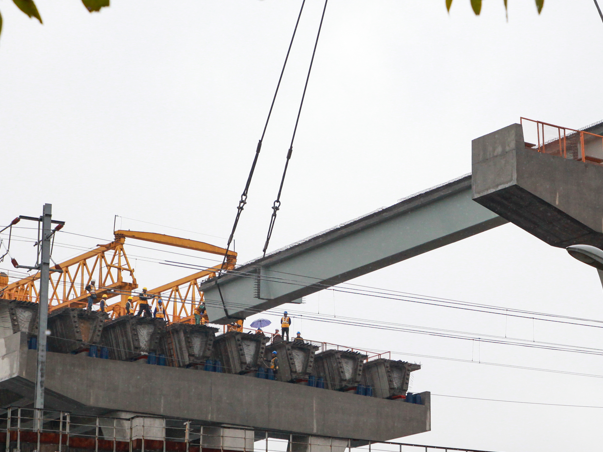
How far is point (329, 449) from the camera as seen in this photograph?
166 feet

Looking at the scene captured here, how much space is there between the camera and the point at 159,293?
76.3m

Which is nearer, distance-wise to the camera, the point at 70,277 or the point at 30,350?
the point at 30,350

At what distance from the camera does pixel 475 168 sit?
35312 mm

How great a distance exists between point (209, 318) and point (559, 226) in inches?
1105

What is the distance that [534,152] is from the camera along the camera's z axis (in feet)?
115

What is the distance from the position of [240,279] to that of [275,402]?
8.96 meters

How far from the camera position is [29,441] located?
1483 inches

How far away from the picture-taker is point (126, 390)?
6157 cm

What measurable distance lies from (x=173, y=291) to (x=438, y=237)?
3198 cm

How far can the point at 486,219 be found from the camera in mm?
44629

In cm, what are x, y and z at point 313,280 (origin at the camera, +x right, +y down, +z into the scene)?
(50, 223, 5356)

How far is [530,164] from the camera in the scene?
34.8m

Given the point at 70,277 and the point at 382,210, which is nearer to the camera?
the point at 382,210

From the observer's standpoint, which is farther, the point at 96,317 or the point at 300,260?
the point at 96,317

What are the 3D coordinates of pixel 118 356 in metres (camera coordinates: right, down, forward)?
(-8.73, 6.26, 63.29)

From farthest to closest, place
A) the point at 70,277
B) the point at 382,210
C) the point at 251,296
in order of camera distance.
the point at 70,277
the point at 251,296
the point at 382,210

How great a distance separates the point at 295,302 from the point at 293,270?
2035 mm

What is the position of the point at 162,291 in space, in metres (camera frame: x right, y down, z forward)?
(-7.97, 3.78, 75.92)

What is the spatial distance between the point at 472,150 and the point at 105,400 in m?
30.4

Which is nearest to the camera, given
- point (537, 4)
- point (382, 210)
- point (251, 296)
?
point (537, 4)

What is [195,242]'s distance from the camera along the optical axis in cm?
7835

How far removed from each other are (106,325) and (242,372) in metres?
7.12
